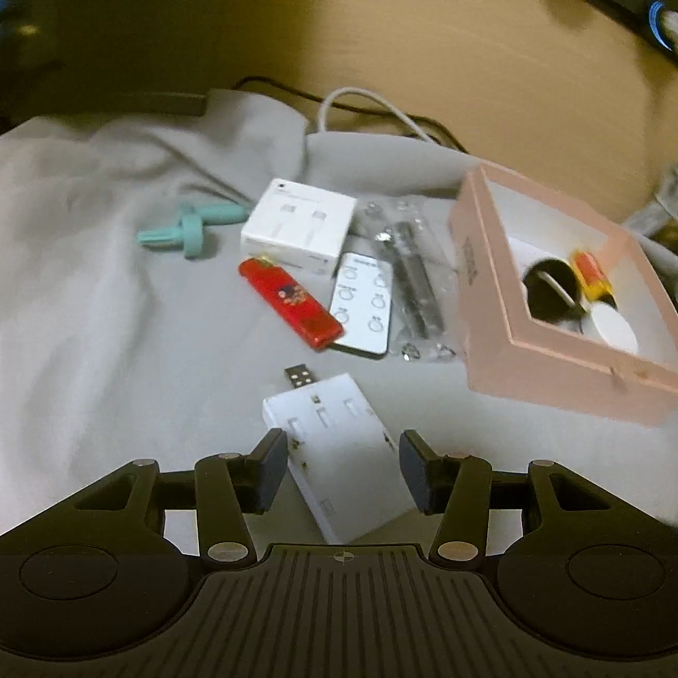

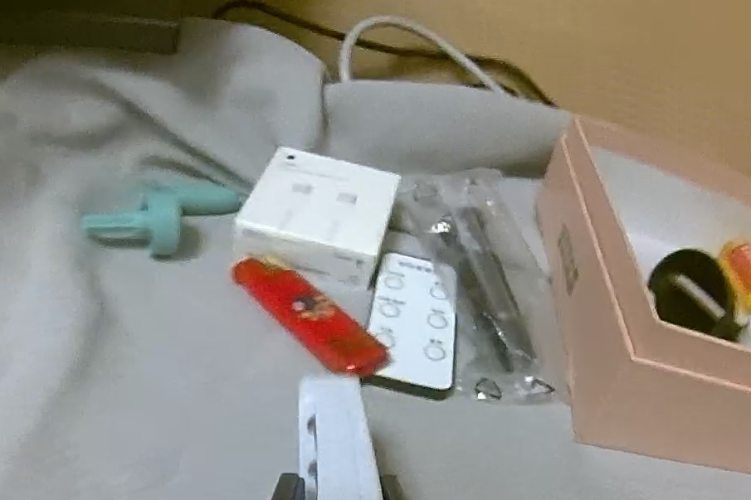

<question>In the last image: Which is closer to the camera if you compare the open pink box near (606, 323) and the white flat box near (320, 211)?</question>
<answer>Should be the open pink box.</answer>
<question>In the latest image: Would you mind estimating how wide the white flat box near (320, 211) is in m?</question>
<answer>Looks like 0.067 m.</answer>
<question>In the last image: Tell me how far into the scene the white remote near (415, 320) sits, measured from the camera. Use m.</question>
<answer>The white remote near (415, 320) sits about 0.275 m away.</answer>
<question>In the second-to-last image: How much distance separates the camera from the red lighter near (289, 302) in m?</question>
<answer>Its depth is about 0.231 m.</answer>
